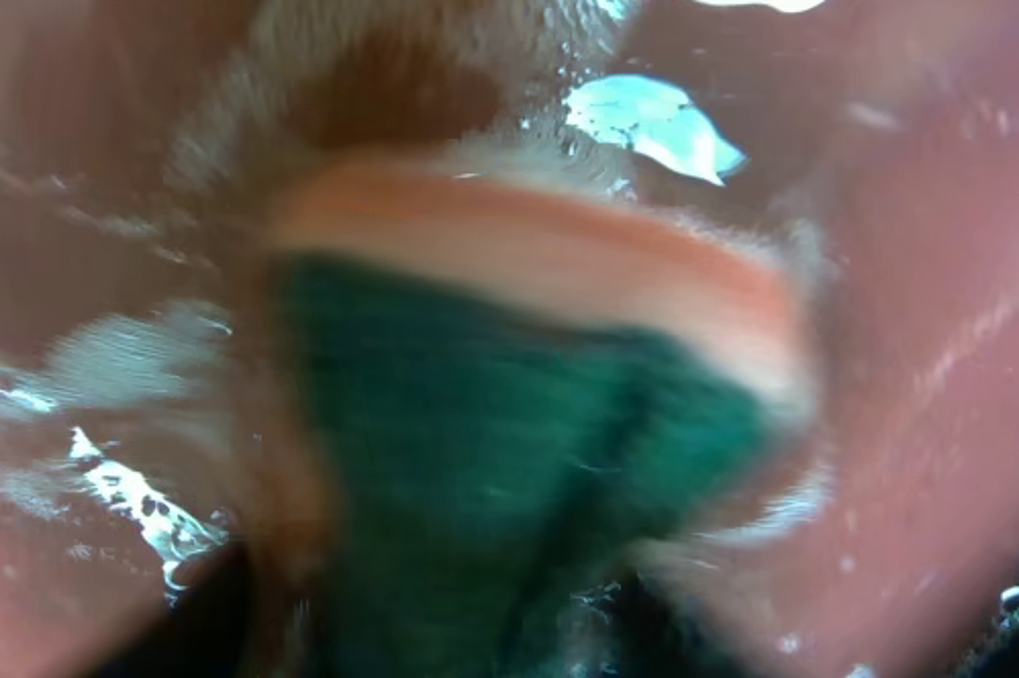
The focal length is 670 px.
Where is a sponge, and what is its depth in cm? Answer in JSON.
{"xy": [550, 360], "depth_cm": 7.5}
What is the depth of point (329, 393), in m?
0.079
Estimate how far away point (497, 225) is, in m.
0.070
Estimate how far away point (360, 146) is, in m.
0.068
